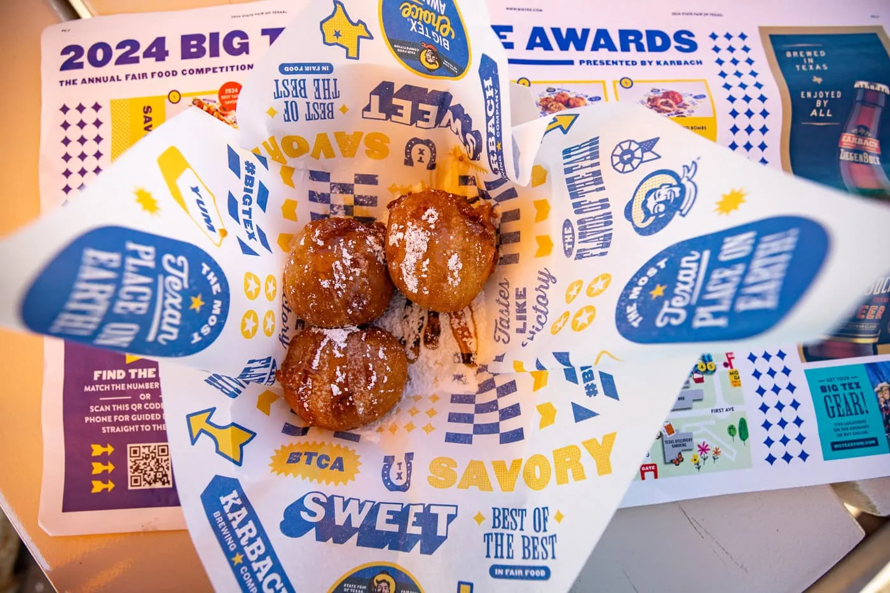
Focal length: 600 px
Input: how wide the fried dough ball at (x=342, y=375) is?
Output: Best guess: 4.9 cm.
